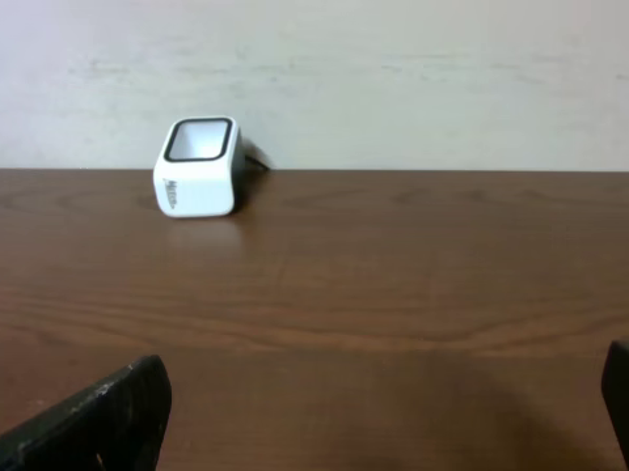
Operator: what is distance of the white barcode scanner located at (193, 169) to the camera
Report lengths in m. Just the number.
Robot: 0.464
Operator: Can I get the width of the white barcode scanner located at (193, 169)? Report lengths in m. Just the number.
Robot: 0.086
